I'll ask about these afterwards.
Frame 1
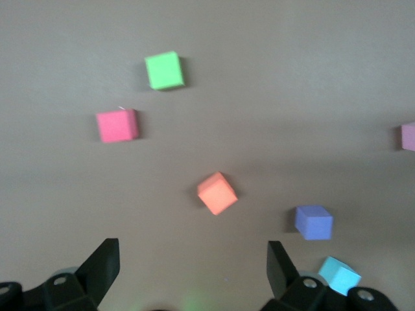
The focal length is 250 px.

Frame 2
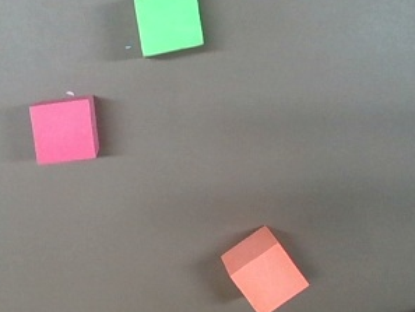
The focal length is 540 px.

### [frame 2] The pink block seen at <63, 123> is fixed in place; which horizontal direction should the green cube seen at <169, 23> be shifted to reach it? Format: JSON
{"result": "left"}

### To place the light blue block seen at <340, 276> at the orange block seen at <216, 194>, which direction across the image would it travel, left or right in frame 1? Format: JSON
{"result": "left"}

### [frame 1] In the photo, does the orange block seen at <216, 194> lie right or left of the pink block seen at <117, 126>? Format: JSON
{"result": "right"}

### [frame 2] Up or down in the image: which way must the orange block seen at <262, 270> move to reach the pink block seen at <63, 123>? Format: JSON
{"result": "up"}

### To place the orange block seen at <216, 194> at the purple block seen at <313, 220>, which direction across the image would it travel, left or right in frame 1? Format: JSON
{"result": "right"}

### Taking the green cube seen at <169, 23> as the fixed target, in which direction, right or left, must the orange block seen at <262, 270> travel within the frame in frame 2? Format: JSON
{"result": "left"}

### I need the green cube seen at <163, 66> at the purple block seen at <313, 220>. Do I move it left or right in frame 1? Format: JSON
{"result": "right"}

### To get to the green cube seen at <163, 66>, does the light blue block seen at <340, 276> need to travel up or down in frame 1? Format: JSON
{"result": "up"}

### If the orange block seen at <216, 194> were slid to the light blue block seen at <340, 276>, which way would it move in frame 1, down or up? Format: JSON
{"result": "down"}

